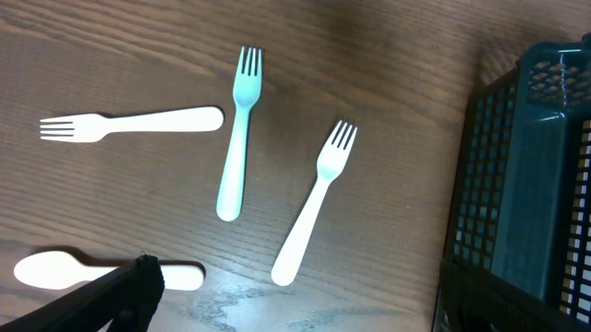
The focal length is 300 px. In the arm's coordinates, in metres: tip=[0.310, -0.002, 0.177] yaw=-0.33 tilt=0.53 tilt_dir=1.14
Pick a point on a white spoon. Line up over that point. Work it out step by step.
White spoon: at (50, 270)
Going straight down, the gripper lands at: (284, 215)
Offset right in the image ≈ -0.209 m
Offset up in the image ≈ -0.050 m
Image right, in the arm's axes = (cos(yaw), sin(yaw)) = (cos(-0.33), sin(-0.33)) = (0.946, -0.324)
Image up, in the arm's axes = (-sin(yaw), cos(yaw)) = (0.324, 0.946)
Move = offset right × image right + offset up × image up = -0.209 × (0.946, -0.324) + (-0.050) × (0.324, 0.946) = (-0.214, 0.020) m
Target = tip + move = (0.310, -0.002) + (-0.214, 0.020) = (0.096, 0.018) m
Length of the move = √((-0.214)² + 0.020²) = 0.215 m
Lined up before moving (within 0.02 m)? 0.215 ≥ 0.02, so no
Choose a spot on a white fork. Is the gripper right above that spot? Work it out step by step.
White fork: at (83, 128)
Going straight down, the gripper lands at: (284, 215)
Offset right in the image ≈ -0.188 m
Offset up in the image ≈ 0.078 m
Image right, in the arm's axes = (cos(yaw), sin(yaw)) = (cos(-0.33), sin(-0.33)) = (0.946, -0.324)
Image up, in the arm's axes = (-sin(yaw), cos(yaw)) = (0.324, 0.946)
Move = offset right × image right + offset up × image up = -0.188 × (0.946, -0.324) + 0.078 × (0.324, 0.946) = (-0.153, 0.135) m
Target = tip + move = (0.310, -0.002) + (-0.153, 0.135) = (0.157, 0.133) m
Length of the move = √((-0.153)² + 0.135²) = 0.204 m
Lined up (within 0.02 m)? 0.204 ≥ 0.02, so no
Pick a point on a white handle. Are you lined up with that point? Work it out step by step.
White handle: at (288, 261)
Going straight down, the gripper lands at: (284, 215)
Offset right in the image ≈ 0.004 m
Offset up in the image ≈ -0.043 m
Image right, in the arm's axes = (cos(yaw), sin(yaw)) = (cos(-0.33), sin(-0.33)) = (0.946, -0.324)
Image up, in the arm's axes = (-sin(yaw), cos(yaw)) = (0.324, 0.946)
Move = offset right × image right + offset up × image up = 0.004 × (0.946, -0.324) + (-0.043) × (0.324, 0.946) = (-0.010, -0.042) m
Target = tip + move = (0.310, -0.002) + (-0.010, -0.042) = (0.300, -0.044) m
Length of the move = √((-0.010)² + (-0.042)²) = 0.043 m
Lined up (within 0.02 m)? 0.043 ≥ 0.02, so no
